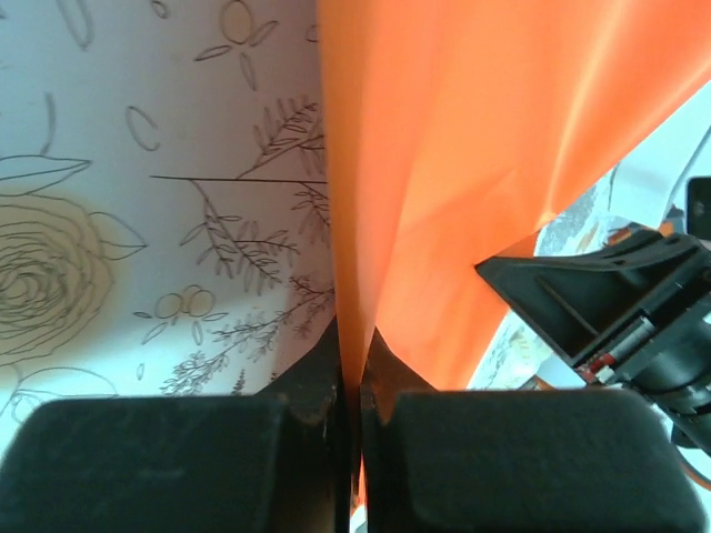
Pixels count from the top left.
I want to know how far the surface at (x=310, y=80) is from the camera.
~4.9 inches
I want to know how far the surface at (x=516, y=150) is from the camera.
~8.6 inches
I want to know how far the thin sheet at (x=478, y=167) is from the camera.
~8.0 inches
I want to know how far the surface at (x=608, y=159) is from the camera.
~9.9 inches
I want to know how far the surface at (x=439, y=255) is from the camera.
~8.8 inches
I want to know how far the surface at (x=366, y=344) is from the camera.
~4.3 inches
